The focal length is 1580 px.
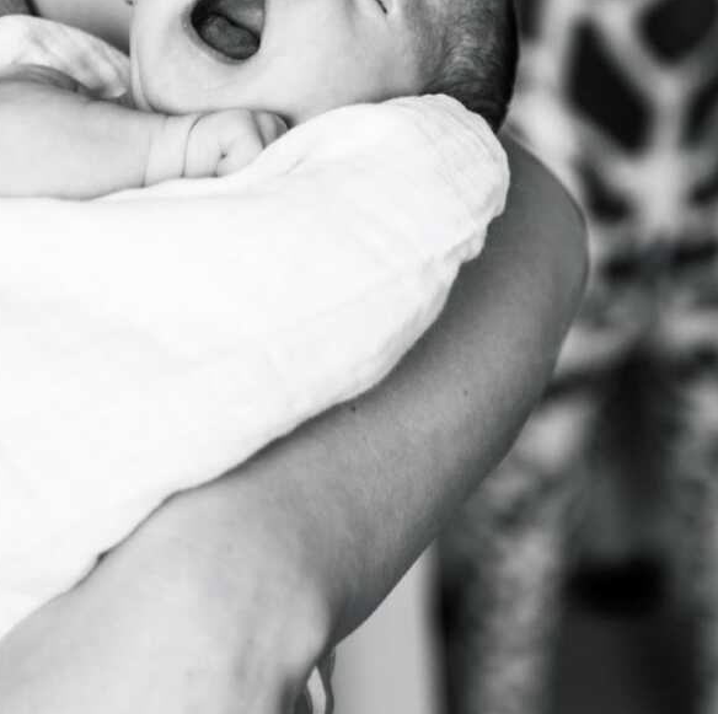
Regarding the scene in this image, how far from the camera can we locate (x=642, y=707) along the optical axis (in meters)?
2.54

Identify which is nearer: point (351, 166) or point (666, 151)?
point (351, 166)

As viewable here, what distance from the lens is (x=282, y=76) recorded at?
734 millimetres

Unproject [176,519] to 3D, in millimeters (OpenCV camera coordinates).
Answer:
(-68, 61, 591)

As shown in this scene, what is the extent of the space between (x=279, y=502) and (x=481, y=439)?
161 millimetres

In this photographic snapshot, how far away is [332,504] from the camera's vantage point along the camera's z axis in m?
0.63

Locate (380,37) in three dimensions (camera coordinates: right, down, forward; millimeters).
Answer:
(10, -155, 761)

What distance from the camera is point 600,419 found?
110 inches

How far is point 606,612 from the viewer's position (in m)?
2.83

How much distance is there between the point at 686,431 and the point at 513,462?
0.28 meters

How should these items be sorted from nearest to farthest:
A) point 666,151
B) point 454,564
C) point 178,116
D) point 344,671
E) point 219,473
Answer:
point 219,473, point 178,116, point 344,671, point 666,151, point 454,564

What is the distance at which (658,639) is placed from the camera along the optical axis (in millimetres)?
2735

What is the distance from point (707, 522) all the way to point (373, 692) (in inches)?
43.4

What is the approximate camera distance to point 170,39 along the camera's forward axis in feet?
2.41

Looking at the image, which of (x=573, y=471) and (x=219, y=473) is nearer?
(x=219, y=473)

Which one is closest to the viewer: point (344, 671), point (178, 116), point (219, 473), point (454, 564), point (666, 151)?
point (219, 473)

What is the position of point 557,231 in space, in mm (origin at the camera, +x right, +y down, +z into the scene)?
(110, -69, 870)

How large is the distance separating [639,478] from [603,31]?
46.1 inches

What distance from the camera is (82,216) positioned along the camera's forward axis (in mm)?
622

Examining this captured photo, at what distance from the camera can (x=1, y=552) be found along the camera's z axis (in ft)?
1.95

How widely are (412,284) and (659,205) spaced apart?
1389 mm

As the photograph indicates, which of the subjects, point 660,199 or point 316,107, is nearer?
point 316,107

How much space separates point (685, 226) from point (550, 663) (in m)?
0.92
